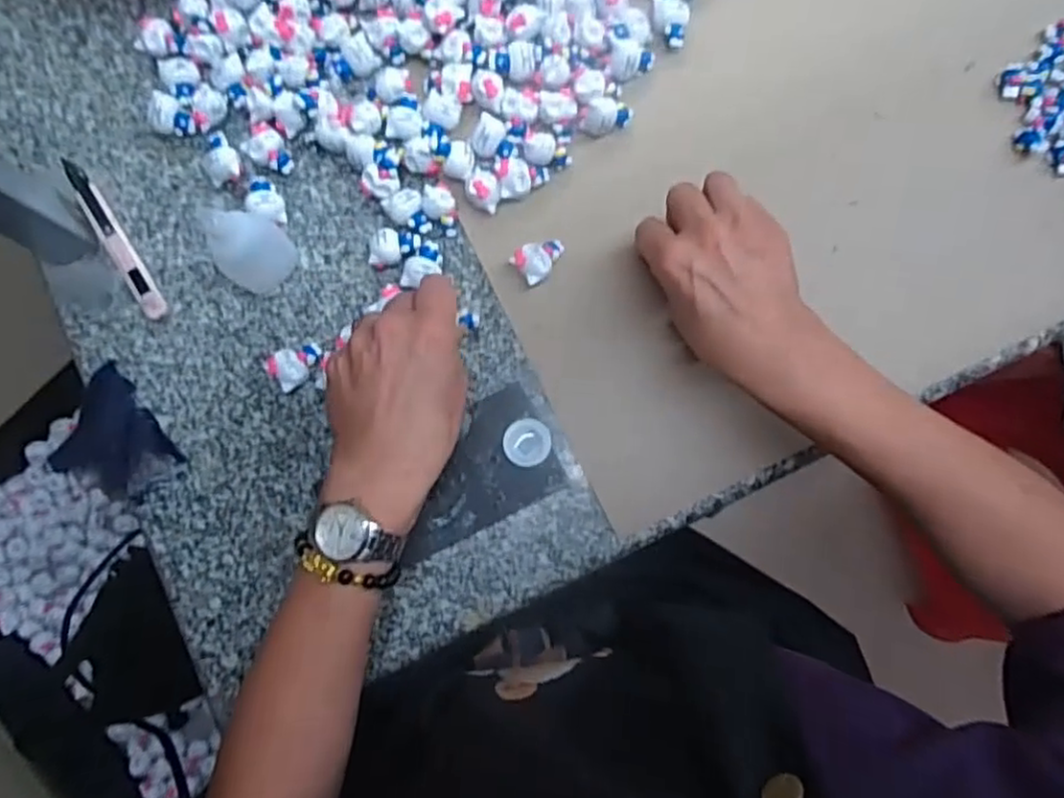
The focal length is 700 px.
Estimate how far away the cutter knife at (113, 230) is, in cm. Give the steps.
Edge pixels: (64, 159), (161, 318)
Actual span parallel to the image plane ≈ 13.0 cm
Span in the image = √((161 - 64)² + (318 - 159)²) = 186 px
Depth = focal length × actual span / span in the image = 700 × 13.0 / 186 = 48.9 cm
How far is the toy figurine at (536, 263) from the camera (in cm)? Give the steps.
Edge pixels: (520, 274), (560, 240)
Actual span parallel to the image plane ≈ 3.5 cm
Span in the image = √((560 - 520)² + (274 - 240)²) = 52 px
Depth = focal length × actual span / span in the image = 700 × 3.5 / 52 = 47.1 cm
